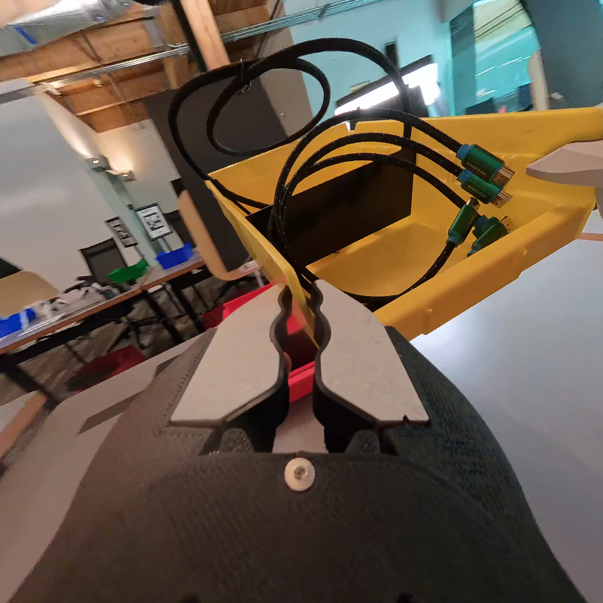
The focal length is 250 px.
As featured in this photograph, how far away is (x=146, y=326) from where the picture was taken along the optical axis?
10.394 feet

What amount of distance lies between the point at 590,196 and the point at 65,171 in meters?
5.166

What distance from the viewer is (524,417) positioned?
0.280m

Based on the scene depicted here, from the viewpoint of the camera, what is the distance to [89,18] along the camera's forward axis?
7.005ft

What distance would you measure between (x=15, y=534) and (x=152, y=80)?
677.7cm

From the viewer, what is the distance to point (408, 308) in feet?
0.440

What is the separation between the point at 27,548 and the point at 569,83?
1.648 m

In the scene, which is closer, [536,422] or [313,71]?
[313,71]

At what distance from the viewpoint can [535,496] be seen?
0.225 meters

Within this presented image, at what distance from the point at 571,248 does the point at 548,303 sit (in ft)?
0.671

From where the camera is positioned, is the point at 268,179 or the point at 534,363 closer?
the point at 268,179

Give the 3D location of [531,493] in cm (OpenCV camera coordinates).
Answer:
(20.6, 17.2, 22.7)

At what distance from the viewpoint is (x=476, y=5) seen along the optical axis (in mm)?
4309

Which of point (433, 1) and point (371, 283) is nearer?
point (371, 283)

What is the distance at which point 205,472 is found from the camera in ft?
0.164

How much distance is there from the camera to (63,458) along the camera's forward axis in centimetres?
47.7

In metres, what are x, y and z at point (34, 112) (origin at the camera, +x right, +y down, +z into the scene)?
(-3.448, -2.432, 3.262)

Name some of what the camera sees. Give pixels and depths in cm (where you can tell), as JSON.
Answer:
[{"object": "black braided hdmi cables", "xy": [343, 158]}, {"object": "black divider", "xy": [352, 209], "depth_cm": 25.1}, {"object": "red bin", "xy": [300, 382], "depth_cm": 37.2}, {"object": "yellow bin", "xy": [457, 287], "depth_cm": 14.1}, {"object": "pale table", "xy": [522, 375], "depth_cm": 32.2}]
